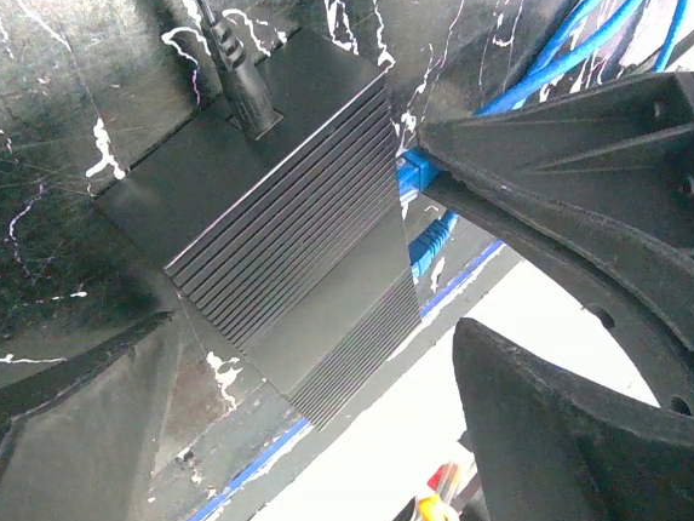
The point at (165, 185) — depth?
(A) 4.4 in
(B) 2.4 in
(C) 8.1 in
A
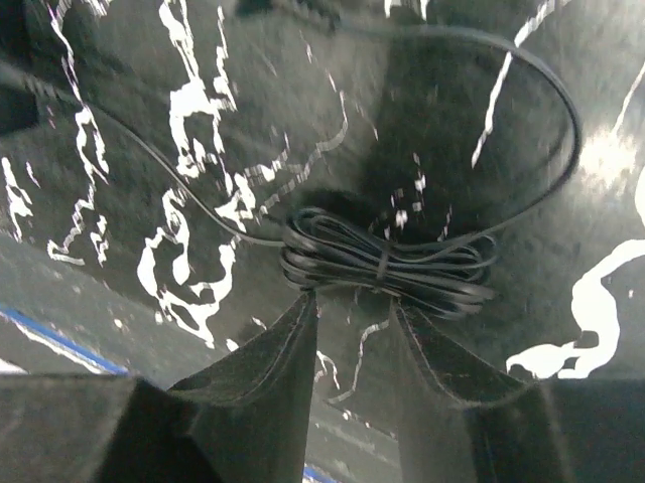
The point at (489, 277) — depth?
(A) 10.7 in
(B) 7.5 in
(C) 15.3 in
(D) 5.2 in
D
